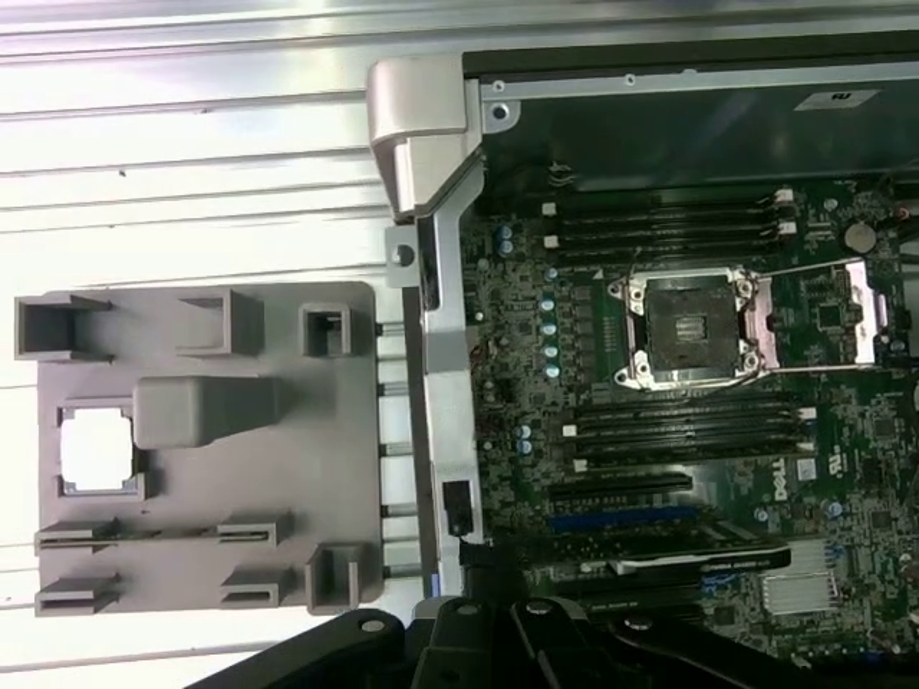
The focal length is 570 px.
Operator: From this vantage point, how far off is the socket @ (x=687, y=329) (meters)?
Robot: Looks like 0.359 meters.
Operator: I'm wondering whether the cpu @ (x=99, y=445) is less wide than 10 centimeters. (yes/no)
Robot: Yes
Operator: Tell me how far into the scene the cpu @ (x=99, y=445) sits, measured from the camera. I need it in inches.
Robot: About 13.7 inches.
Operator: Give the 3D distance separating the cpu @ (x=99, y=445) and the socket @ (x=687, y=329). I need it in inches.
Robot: About 14.7 inches.
